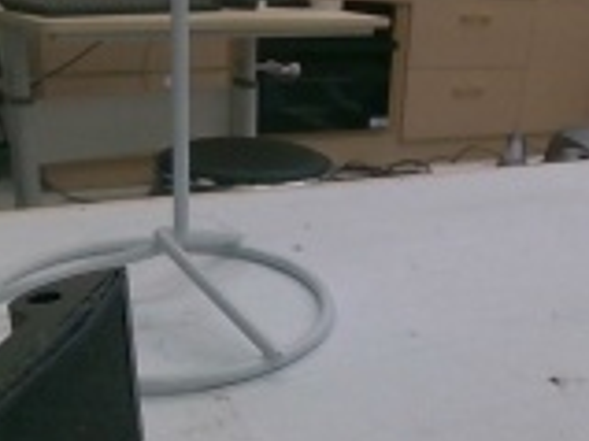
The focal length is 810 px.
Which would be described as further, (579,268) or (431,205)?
(431,205)

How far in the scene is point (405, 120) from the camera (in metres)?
2.71

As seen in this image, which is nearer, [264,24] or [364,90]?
[264,24]

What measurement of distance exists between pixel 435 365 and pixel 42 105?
1.81m

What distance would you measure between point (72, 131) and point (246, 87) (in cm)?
47.0

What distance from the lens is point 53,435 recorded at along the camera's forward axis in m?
0.08

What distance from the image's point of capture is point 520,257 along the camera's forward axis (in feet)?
1.29

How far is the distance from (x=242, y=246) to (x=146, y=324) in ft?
0.26

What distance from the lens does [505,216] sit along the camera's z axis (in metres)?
0.46

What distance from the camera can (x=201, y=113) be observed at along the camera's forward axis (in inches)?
87.58

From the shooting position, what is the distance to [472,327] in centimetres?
31.6

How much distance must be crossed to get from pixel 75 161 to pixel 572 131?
179.3 cm

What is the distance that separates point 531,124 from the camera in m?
2.92

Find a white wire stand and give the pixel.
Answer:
(153, 309)

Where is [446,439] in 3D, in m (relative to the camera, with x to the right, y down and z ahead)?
(0.047, 0.067, 0.241)

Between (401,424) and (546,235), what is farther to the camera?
(546,235)

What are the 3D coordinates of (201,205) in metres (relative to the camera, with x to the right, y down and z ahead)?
(-0.050, -0.008, 0.456)

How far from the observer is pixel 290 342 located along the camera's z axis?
30.1 cm
